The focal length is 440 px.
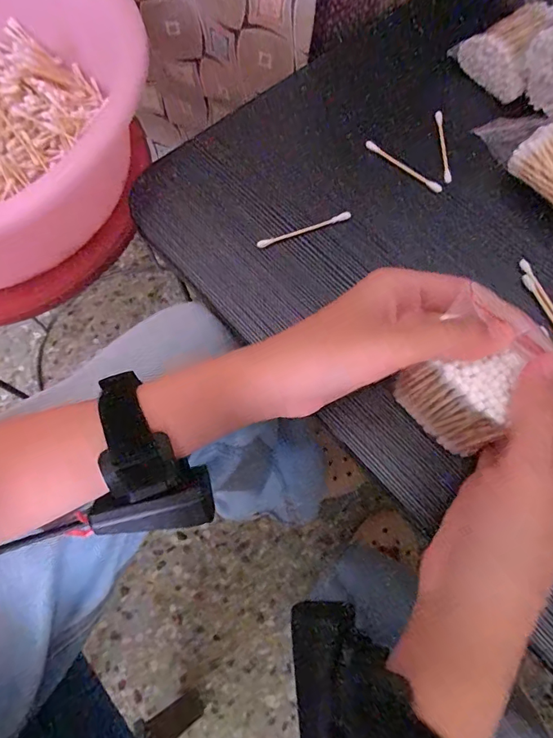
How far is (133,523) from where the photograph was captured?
0.263 m

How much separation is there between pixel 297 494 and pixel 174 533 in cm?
22.7

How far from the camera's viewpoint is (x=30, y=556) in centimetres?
27.5

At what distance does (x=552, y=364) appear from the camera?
0.195 meters

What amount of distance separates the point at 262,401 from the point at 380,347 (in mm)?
64

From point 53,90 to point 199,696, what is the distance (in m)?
0.755

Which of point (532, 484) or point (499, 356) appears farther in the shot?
point (499, 356)

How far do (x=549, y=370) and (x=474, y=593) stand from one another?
10.0 centimetres

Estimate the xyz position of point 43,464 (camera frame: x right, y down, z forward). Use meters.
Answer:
(-0.123, 0.051, 0.233)

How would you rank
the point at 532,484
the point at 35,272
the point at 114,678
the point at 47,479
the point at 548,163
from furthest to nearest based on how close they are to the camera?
the point at 114,678, the point at 35,272, the point at 548,163, the point at 47,479, the point at 532,484

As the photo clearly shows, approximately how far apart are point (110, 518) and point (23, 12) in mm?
490

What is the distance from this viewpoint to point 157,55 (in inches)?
18.55

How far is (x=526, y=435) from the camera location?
18.3cm

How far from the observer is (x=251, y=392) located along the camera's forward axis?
0.716 ft

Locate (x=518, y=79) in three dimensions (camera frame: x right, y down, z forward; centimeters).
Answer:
(18.2, -21.8, 33.1)

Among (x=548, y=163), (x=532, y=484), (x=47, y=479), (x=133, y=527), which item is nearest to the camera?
(x=532, y=484)

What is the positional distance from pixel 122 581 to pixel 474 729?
0.631 meters

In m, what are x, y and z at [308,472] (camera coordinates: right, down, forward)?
(0.041, 0.135, 0.573)

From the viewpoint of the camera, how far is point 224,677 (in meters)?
0.630

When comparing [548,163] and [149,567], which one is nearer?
[548,163]

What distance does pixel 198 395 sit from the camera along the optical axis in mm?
223

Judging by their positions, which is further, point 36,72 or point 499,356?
point 36,72

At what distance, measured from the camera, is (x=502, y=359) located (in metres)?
0.205
